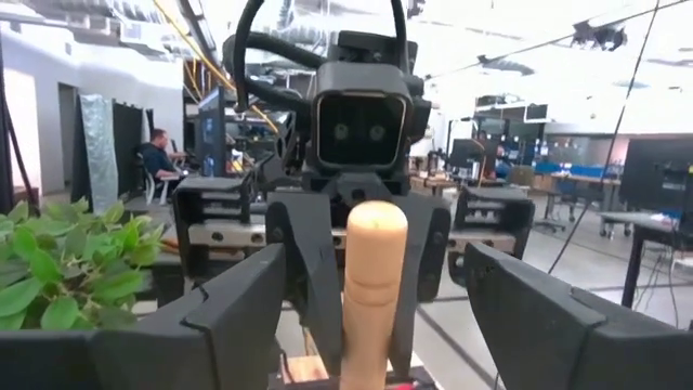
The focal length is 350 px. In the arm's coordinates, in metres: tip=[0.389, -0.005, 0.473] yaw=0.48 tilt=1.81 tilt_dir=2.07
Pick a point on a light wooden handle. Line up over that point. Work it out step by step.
Light wooden handle: pixel (376, 223)
Where the gripper would land: (369, 338)
Offset right in the image ≈ -0.002 m
Offset up in the image ≈ -0.012 m (as if seen from straight overhead; perspective puts the point's pixel above the landing spot)
Image right, in the arm's axes = (cos(yaw), sin(yaw)) = (cos(0.48), sin(0.48)) = (0.887, 0.462)
Image up, in the arm's axes = (-sin(yaw), cos(yaw)) = (-0.462, 0.887)
Move = offset right * image right + offset up * image up = -0.002 * (0.887, 0.462) + (-0.012) * (-0.462, 0.887) = (0.004, -0.012) m
Target = tip + move = (0.389, -0.005) + (0.004, -0.012) = (0.393, -0.017) m
Distance to move = sqrt(0.004^2 + (-0.012)^2) = 0.013 m
Already lined up (within 0.02 m)? 0.013 < 0.02, so yes
